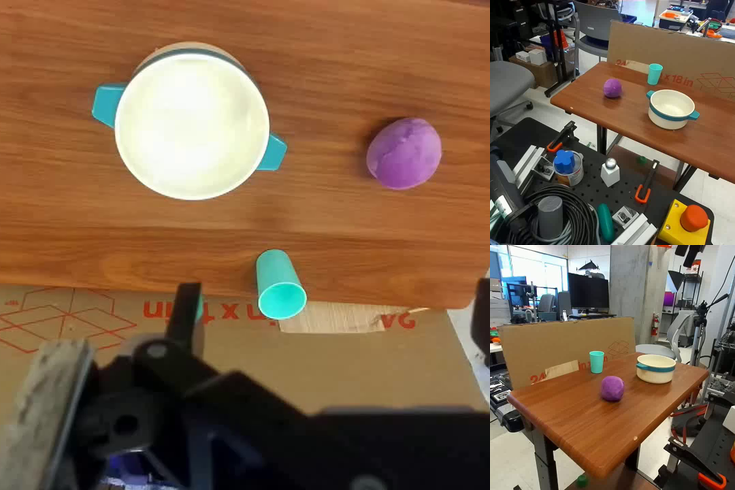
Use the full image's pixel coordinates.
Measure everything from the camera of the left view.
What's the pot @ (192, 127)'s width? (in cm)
12.5
